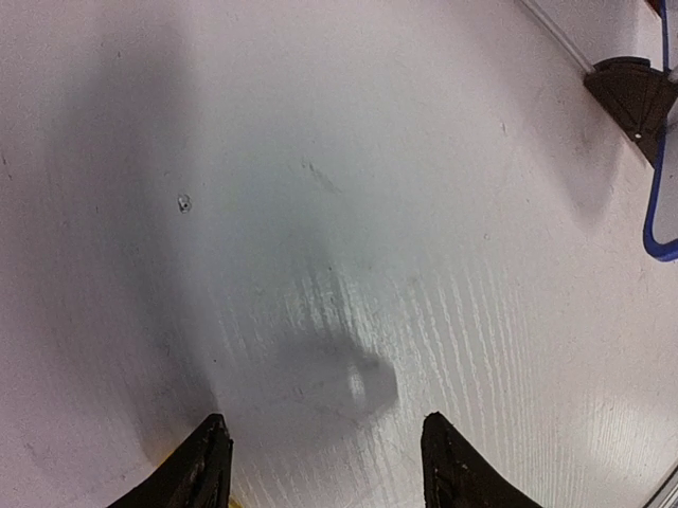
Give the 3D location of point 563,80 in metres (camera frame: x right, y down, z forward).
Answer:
(0.103, -0.073, 0.124)

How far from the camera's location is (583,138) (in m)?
0.128

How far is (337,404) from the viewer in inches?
4.08

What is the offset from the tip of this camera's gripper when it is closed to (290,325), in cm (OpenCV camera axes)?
(-1.1, -3.0, 0.6)

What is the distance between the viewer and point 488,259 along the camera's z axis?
0.115 m

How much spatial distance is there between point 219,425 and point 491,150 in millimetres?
122

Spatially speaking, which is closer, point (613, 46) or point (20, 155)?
point (20, 155)

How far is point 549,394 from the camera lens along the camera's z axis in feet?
0.418

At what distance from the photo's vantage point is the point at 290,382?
10.0 cm

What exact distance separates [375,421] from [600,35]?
218 mm

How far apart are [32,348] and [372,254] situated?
10.9 centimetres

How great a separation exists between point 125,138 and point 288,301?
0.065 meters

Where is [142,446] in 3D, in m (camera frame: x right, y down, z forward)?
(-0.058, 0.061, 0.089)

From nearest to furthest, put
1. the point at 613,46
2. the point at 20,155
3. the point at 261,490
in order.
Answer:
1. the point at 20,155
2. the point at 261,490
3. the point at 613,46

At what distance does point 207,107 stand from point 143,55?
27 mm

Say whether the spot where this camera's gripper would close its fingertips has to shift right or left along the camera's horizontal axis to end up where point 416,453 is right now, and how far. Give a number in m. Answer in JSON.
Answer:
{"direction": "right", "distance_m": 0.031}

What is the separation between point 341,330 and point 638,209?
0.557 feet

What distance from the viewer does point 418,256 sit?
0.355ft

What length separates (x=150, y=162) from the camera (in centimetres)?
8.8

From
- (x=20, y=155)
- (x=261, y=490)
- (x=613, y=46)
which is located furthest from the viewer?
(x=613, y=46)

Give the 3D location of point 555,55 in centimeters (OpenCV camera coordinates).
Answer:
(10.1, -8.6, 12.3)

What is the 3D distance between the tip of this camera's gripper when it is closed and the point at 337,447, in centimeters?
1.7

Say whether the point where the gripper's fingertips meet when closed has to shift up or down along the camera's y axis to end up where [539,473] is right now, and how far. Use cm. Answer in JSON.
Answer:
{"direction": "down", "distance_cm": 5.8}

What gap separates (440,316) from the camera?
0.364ft

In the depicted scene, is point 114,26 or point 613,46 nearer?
point 114,26

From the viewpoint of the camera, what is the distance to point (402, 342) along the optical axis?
0.108m
